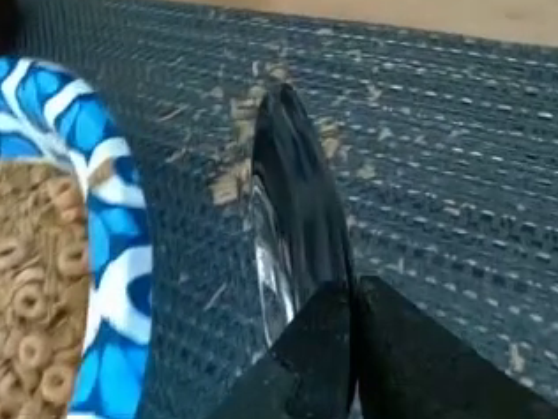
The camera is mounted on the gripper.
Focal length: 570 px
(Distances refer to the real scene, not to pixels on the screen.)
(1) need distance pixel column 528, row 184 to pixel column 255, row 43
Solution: 11 cm
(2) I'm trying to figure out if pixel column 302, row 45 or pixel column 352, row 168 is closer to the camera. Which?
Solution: Pixel column 352, row 168
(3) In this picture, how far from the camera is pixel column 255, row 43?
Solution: 20 cm
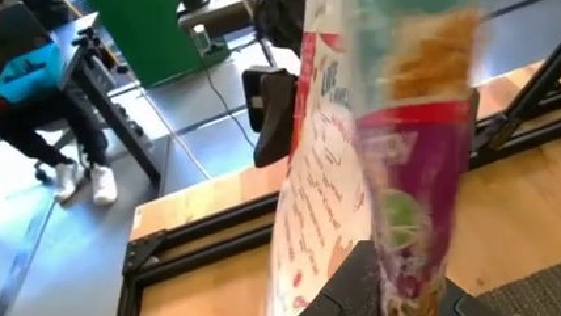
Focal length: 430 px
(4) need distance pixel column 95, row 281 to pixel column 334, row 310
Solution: 215 cm
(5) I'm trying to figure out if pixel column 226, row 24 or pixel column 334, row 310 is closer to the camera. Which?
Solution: Pixel column 334, row 310
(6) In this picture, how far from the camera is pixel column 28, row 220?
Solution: 253 cm
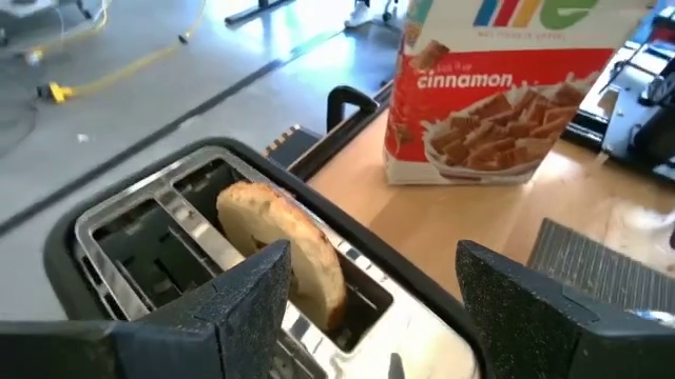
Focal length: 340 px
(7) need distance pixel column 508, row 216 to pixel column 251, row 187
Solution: 35 cm
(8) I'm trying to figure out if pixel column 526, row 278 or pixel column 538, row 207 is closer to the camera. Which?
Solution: Pixel column 526, row 278
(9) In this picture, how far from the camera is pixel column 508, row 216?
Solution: 42 cm
